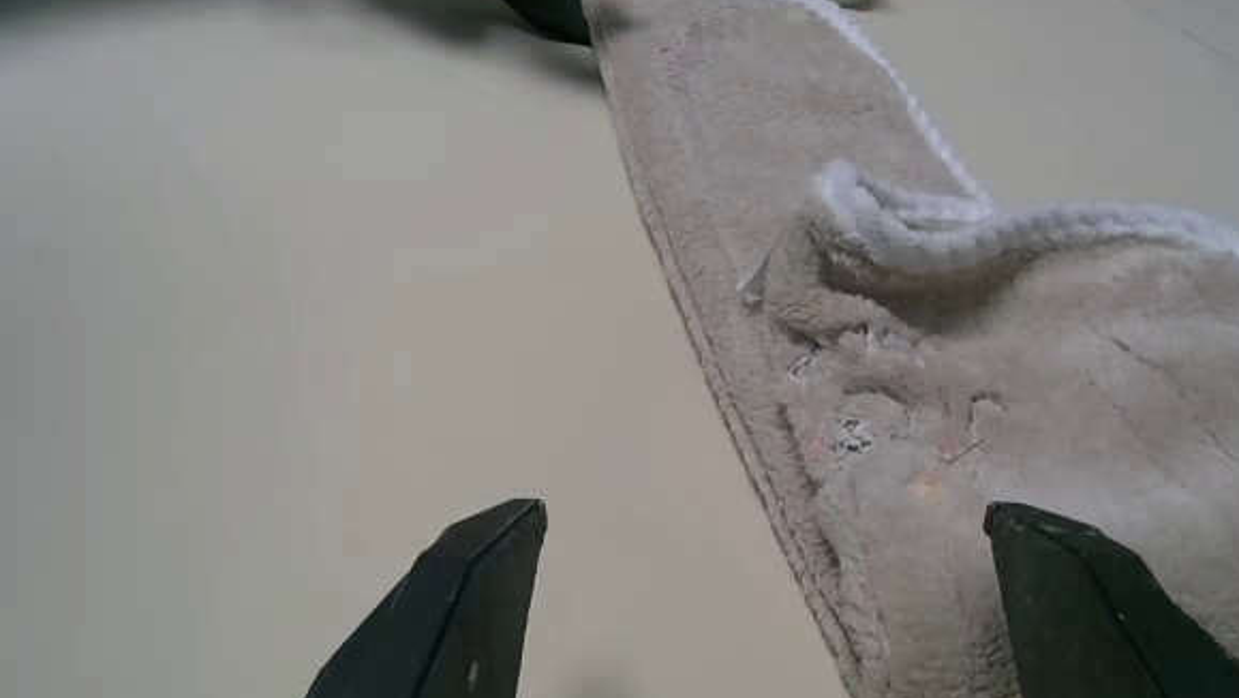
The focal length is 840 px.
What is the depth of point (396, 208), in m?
0.24
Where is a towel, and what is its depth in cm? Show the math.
Pixel: (925, 356)
Edges: (720, 403), (1185, 212)
Apparent size = sqrt((1185 - 720)**2 + (403 - 212)**2) = 503 px
Real size ~ 11.3 cm
Depth = focal length * real size / apparent size = 840 * 11.3 / 503 = 18.9 cm
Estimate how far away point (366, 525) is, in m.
0.16
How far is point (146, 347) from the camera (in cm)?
18.4
